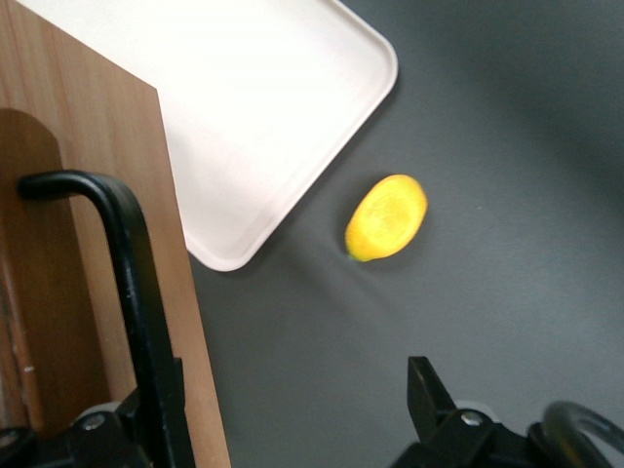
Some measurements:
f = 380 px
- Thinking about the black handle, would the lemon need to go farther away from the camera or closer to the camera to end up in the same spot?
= closer
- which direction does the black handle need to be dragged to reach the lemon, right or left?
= right
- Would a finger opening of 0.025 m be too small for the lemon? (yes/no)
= Yes
